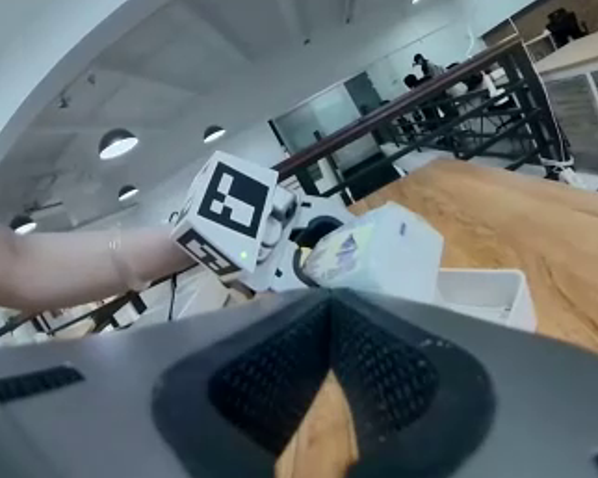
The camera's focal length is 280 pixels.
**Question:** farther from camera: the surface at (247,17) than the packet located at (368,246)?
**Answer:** Yes.

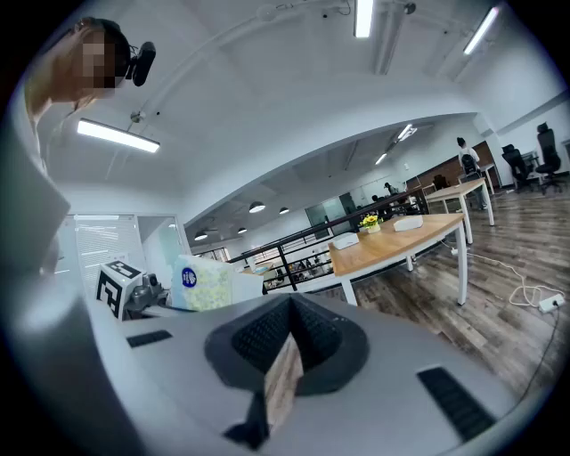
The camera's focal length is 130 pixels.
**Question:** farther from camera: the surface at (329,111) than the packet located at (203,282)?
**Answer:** Yes.

